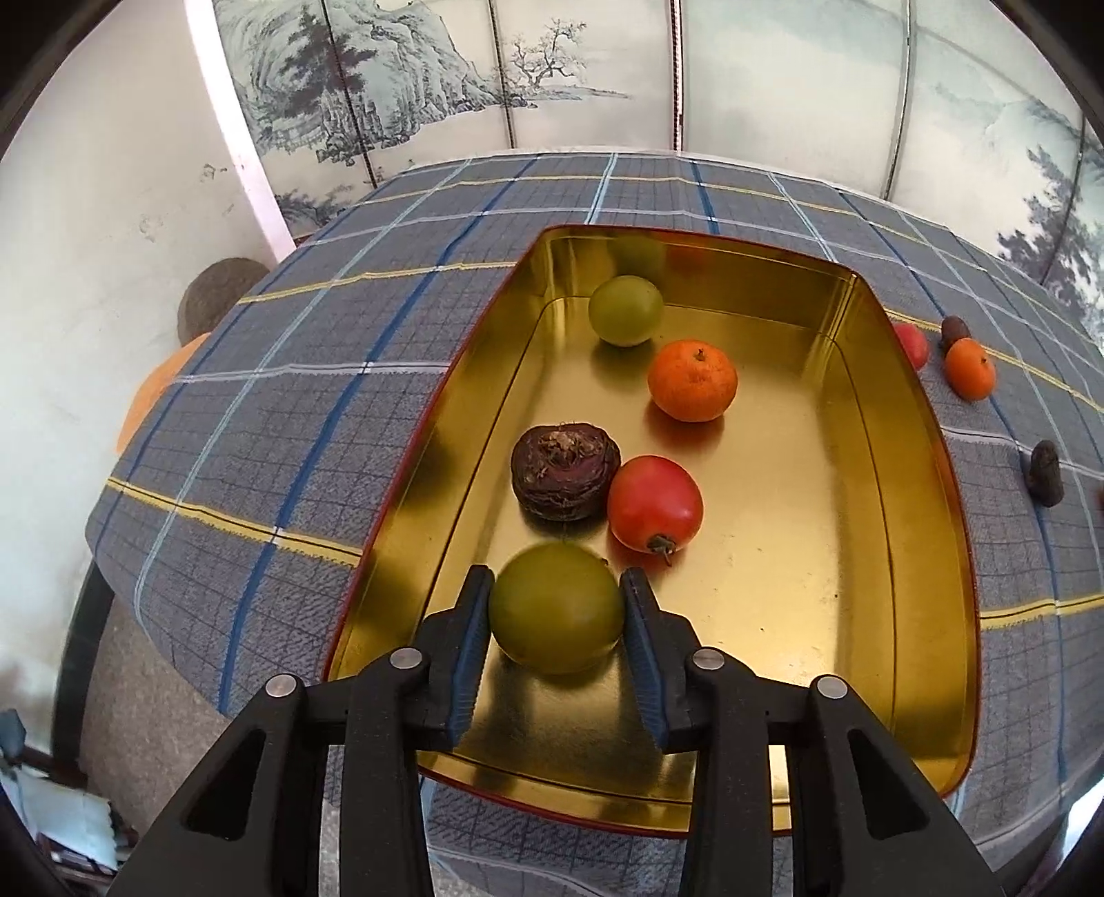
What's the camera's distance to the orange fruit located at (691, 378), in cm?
15.9
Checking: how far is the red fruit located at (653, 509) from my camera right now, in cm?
12.8
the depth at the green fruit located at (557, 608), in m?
0.096
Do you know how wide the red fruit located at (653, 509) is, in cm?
3.2
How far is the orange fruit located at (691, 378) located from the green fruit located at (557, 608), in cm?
10.7
